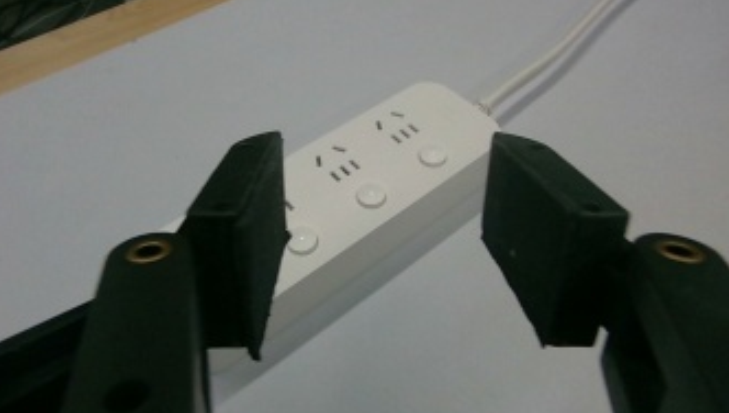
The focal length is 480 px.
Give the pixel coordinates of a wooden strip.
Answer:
(108, 27)

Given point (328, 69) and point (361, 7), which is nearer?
point (328, 69)

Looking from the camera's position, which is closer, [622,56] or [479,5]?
[622,56]

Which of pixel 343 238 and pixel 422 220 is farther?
pixel 422 220

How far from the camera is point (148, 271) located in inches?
2.82

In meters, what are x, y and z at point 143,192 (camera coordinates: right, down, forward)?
(-0.136, -0.009, 0.290)

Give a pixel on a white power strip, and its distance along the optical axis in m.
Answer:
(383,163), 0.256 m

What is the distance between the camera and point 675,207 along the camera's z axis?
0.27 meters

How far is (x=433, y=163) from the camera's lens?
0.25m

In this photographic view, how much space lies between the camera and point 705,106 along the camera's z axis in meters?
0.32

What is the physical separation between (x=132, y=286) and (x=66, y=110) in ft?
1.13

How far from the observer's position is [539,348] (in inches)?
8.88

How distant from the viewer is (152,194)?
0.948 ft

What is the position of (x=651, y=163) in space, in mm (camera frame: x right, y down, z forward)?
(174, -26, 291)

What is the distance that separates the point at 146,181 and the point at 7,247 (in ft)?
0.27

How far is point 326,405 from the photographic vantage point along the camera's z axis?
0.21 meters

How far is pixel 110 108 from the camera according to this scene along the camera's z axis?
0.34 metres

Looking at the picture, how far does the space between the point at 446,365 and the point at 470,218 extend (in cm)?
8.5
